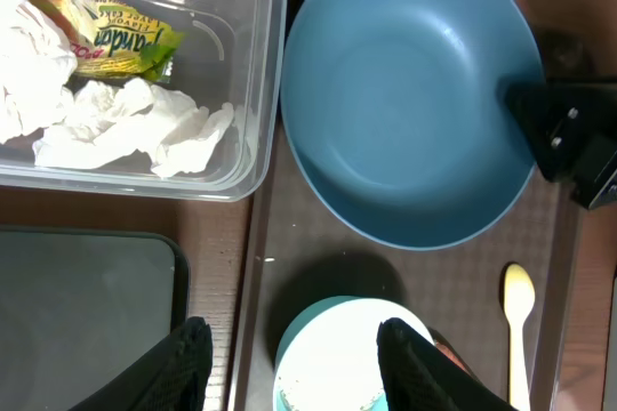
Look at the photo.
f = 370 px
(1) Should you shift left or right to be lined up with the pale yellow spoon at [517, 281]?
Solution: Right.
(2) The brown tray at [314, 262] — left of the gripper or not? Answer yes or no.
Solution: No.
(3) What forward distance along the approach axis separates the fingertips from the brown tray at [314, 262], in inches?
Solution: About 6.5 inches.
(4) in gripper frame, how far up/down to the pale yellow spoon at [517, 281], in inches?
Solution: 5.2 inches down.
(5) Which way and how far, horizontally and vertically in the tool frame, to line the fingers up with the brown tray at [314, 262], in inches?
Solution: 0.7 inches right and 3.5 inches down.
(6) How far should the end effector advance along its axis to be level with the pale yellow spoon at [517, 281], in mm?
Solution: About 196 millimetres.
